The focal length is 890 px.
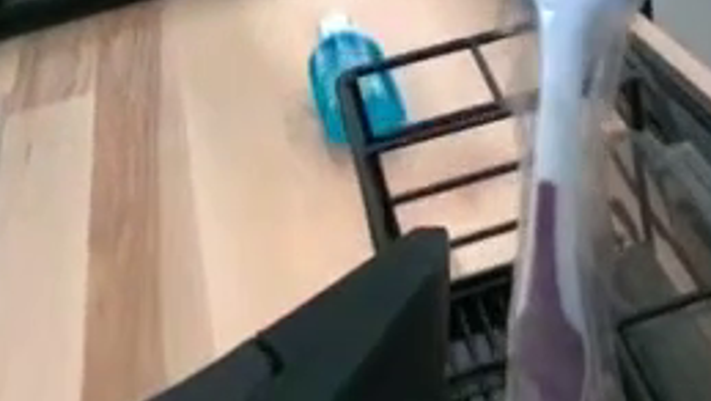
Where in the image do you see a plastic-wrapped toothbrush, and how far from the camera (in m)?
(566, 111), 0.115 m

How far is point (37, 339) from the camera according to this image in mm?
353

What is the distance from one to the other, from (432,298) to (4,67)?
0.511m

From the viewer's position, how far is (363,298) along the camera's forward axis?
0.086 metres

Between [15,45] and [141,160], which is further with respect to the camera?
[15,45]

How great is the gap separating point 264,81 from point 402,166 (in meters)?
0.118

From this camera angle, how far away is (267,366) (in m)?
0.073

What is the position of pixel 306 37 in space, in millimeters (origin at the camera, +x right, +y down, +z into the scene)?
(-25, -90, 497)

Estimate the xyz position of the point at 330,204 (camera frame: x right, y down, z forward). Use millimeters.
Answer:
(-8, 1, 371)

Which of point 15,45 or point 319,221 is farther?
point 15,45

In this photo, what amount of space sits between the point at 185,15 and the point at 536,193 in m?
0.465

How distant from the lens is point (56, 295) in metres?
0.371

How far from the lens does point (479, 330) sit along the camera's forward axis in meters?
0.276

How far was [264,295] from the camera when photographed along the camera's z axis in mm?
340

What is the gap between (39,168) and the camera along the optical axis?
452mm

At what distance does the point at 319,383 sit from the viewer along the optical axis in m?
0.070

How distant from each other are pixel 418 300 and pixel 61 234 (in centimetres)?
34.0

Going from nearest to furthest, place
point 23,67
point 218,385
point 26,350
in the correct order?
point 218,385
point 26,350
point 23,67
